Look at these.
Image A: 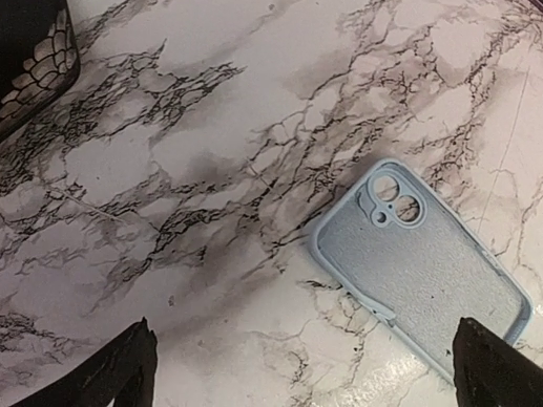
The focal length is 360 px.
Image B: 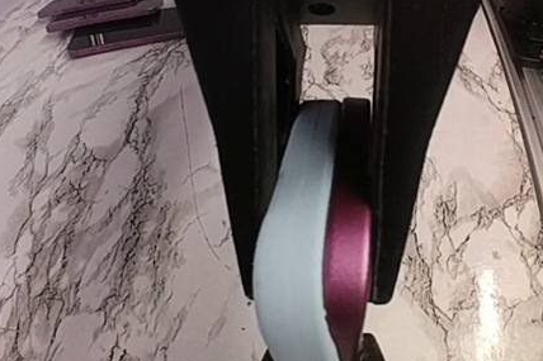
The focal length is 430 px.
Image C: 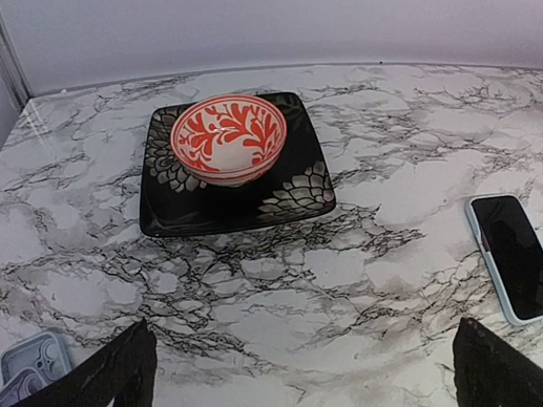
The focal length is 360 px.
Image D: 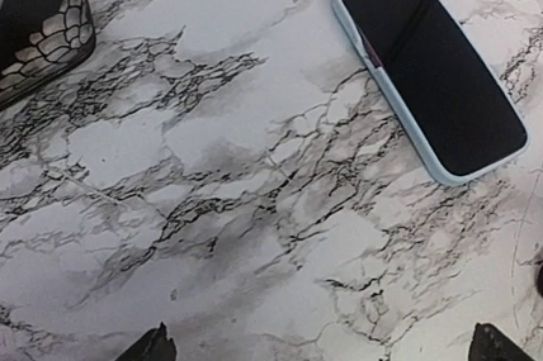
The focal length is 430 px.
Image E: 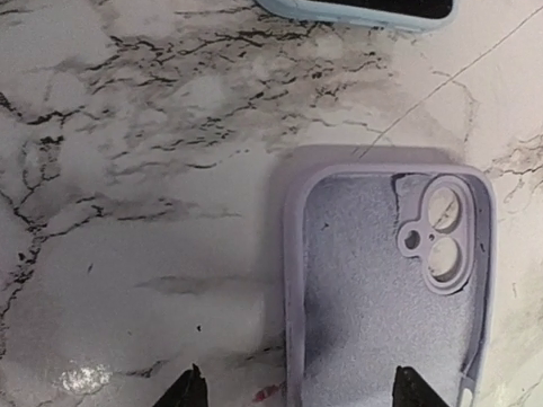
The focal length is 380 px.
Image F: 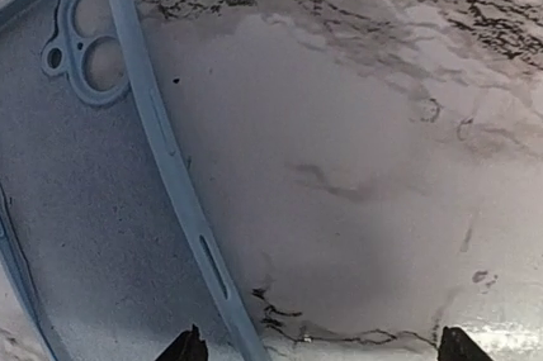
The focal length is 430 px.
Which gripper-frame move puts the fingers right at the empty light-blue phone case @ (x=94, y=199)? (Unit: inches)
2.7 inches left, 0.8 inches up, 1.4 inches forward

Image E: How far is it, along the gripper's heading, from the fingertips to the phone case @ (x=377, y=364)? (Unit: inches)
approx. 0.9 inches

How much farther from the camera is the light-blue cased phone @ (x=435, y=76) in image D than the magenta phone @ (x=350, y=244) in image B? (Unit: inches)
7.3 inches

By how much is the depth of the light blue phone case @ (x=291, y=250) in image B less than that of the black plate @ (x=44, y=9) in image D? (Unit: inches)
7.0 inches

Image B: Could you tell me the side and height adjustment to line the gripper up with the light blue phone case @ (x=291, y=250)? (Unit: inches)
0.2 inches left, 1.8 inches up

